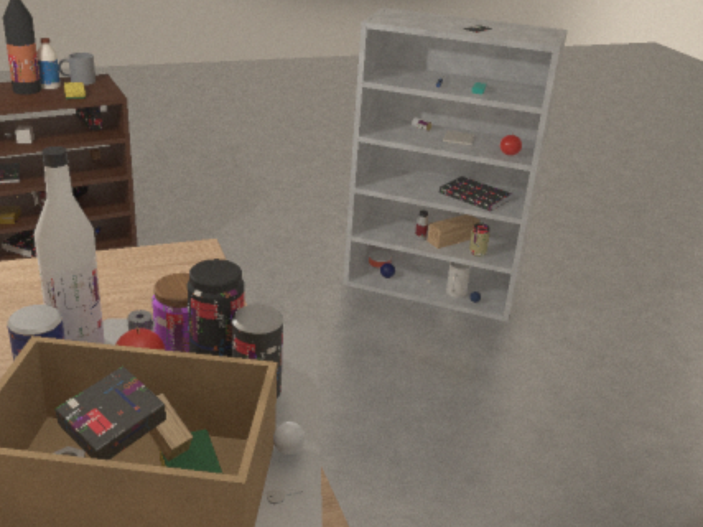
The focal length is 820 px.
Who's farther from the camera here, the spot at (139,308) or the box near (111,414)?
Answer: The spot at (139,308).
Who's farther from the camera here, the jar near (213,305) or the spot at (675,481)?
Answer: The spot at (675,481).
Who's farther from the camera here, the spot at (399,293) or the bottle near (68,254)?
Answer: The spot at (399,293).
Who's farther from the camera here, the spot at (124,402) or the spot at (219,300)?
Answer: The spot at (219,300).
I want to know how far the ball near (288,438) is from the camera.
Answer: 978 millimeters.
